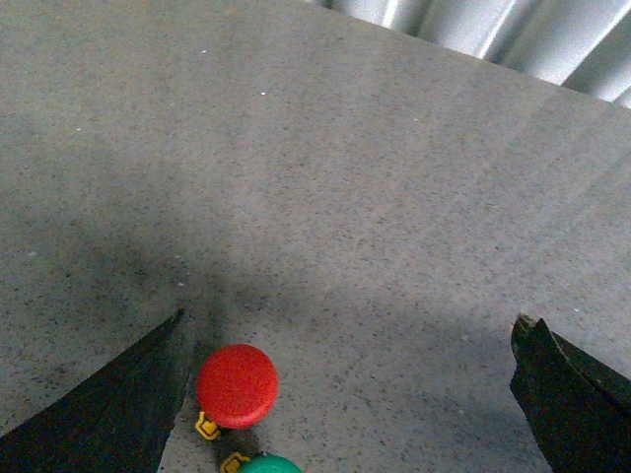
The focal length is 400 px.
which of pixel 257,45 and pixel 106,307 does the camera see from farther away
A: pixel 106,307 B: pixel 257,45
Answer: B
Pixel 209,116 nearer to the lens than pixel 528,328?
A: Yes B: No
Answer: B
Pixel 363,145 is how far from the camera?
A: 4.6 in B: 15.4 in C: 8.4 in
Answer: B
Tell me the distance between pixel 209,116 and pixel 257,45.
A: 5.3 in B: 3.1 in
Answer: A
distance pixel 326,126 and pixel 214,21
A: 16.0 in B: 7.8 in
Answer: B
